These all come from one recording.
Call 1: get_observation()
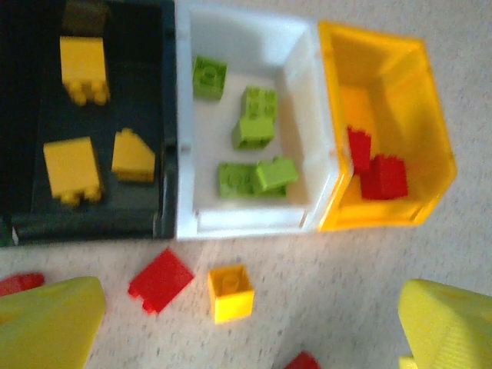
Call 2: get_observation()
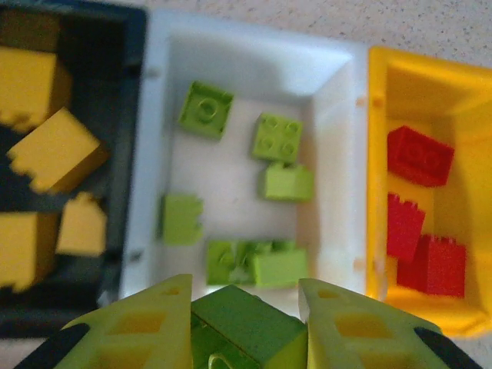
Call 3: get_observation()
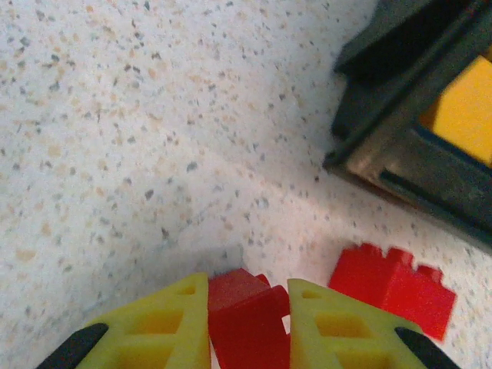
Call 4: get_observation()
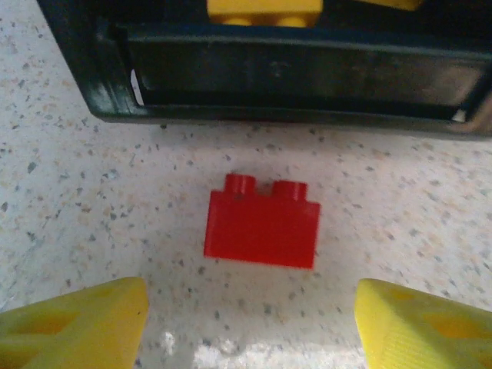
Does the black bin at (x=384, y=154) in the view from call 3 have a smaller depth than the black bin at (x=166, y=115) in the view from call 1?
Yes.
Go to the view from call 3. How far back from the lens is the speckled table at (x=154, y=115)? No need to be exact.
Roughly 11 centimetres.
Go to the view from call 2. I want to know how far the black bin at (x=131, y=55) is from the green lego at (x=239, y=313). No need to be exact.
Roughly 13 centimetres.
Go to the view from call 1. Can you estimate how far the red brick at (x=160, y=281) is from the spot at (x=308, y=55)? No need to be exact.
Roughly 22 centimetres.
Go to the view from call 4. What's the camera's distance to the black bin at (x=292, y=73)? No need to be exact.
Roughly 8 centimetres.
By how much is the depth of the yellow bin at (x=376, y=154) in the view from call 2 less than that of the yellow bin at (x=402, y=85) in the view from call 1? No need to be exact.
15 centimetres.
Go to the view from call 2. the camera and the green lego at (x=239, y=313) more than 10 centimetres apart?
No.
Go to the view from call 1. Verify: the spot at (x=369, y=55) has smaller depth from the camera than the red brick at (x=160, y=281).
No.
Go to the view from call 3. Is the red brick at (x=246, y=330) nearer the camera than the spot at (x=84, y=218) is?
Yes.
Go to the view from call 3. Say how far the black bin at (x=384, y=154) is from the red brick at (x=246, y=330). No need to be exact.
Roughly 7 centimetres.
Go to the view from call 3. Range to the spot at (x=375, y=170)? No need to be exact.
Roughly 10 centimetres.
